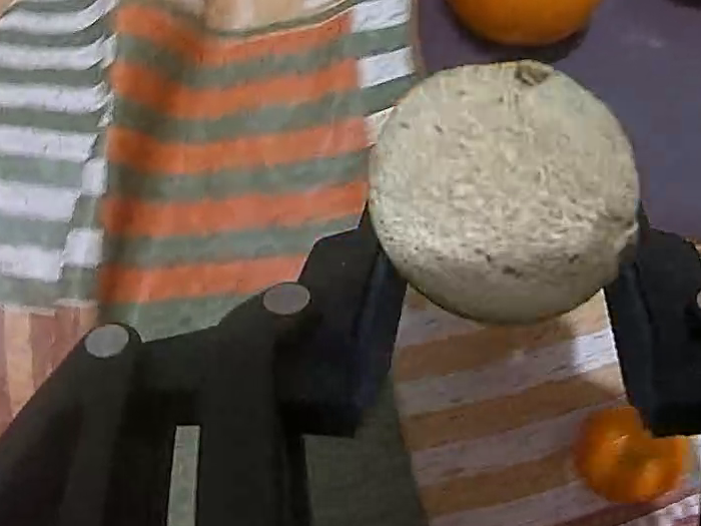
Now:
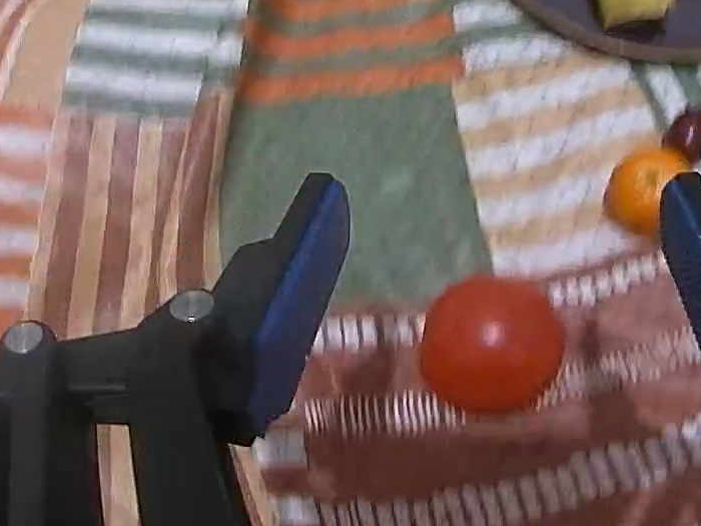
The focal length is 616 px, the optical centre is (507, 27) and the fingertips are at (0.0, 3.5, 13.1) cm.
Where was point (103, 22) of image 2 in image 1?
out of view
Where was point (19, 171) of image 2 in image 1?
out of view
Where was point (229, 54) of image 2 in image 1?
[88, 249]
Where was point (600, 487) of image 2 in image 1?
out of view
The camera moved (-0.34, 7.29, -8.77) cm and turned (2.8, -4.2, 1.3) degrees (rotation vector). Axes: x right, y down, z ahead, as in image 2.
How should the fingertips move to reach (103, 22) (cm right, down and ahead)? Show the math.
In image 1: out of view, so can't triangulate
Estimated depth ≈ 26.8 cm
Right of the camera ≈ -20.8 cm
Down from the camera ≈ -0.3 cm
Offset = (right, down, depth) − fingertips = (-20.8, -0.3, 26.8) − (0.0, 3.5, 13.1) = (-20.8, -3.8, 13.7) cm
Would closing now pinch that exact spot? no
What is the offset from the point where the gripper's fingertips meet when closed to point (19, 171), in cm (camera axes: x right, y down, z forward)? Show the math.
In image 1: out of view, so can't triangulate
Estimated depth ≈ 21.1 cm
Right of the camera ≈ -22.4 cm
Down from the camera ≈ 6.6 cm
Offset = (right, down, depth) − fingertips = (-22.4, 6.6, 21.1) − (0.0, 3.5, 13.1) = (-22.4, 3.1, 8.0) cm
Would closing now pinch that exact spot? no
